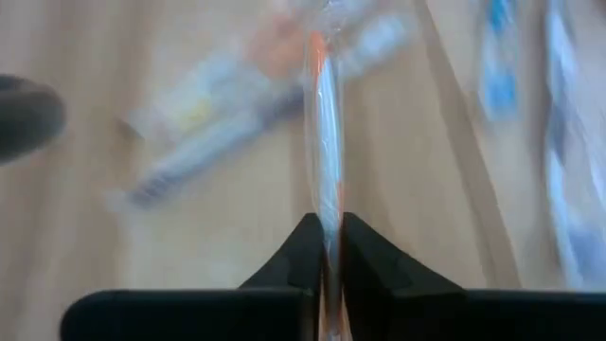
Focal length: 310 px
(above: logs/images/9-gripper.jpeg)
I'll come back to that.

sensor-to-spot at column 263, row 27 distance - 0.204 m
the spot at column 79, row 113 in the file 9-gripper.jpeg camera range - 0.185 m
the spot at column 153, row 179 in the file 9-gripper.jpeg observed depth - 0.169 m
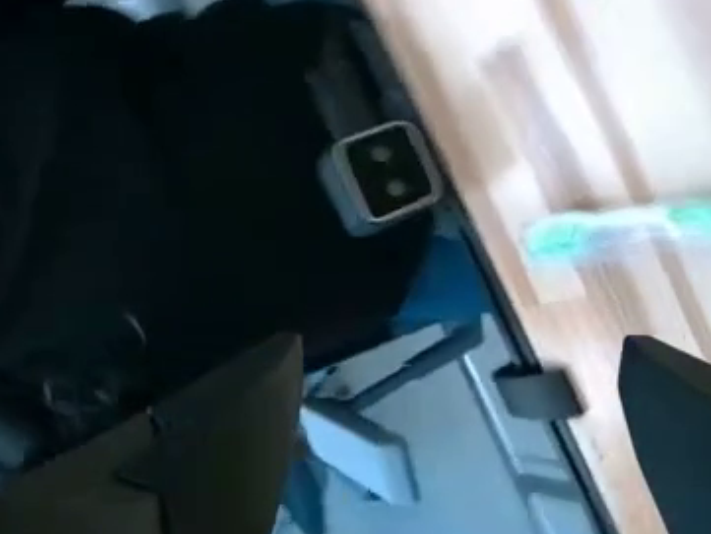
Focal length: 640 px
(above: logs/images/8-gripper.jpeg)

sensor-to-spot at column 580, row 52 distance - 0.227 m
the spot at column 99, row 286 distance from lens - 0.409 m
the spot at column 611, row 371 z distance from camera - 0.279 m
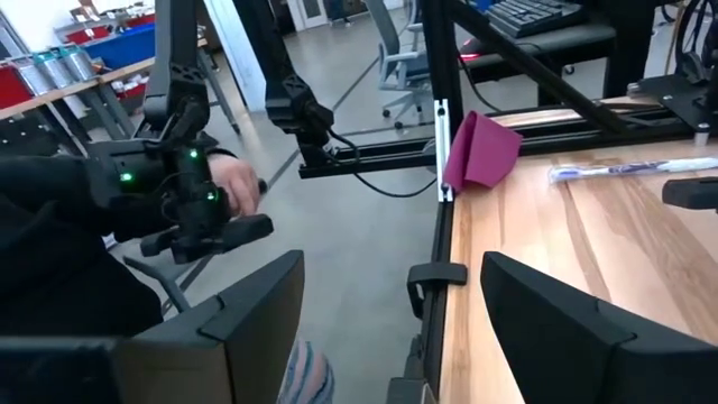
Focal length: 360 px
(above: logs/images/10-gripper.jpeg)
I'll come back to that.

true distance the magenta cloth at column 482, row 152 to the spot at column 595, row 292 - 0.226 m
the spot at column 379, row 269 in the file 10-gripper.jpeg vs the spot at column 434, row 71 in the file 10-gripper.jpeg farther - The spot at column 379, row 269 in the file 10-gripper.jpeg
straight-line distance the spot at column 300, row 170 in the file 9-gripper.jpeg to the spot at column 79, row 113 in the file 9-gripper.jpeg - 0.141 m
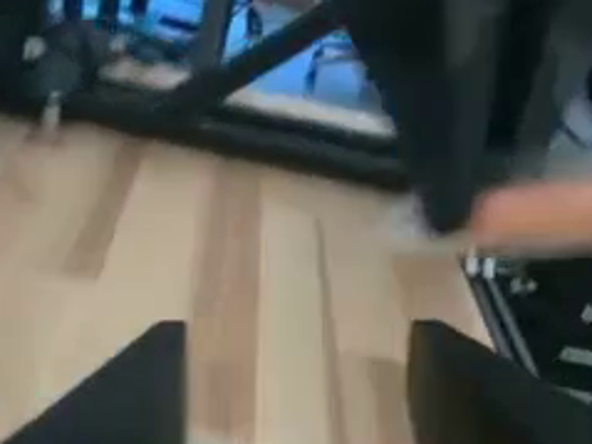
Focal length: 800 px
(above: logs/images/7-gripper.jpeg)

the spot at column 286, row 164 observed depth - 0.639 m
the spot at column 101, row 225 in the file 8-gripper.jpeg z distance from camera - 0.407 m
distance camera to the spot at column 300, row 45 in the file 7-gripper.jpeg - 0.603 m
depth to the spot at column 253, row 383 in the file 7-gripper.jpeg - 0.391 m
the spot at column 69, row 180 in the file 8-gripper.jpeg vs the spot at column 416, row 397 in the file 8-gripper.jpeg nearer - The spot at column 69, row 180 in the file 8-gripper.jpeg
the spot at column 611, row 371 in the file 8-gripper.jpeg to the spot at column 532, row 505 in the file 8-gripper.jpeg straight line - 1.931 m
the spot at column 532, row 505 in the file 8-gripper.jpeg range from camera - 2.017 m
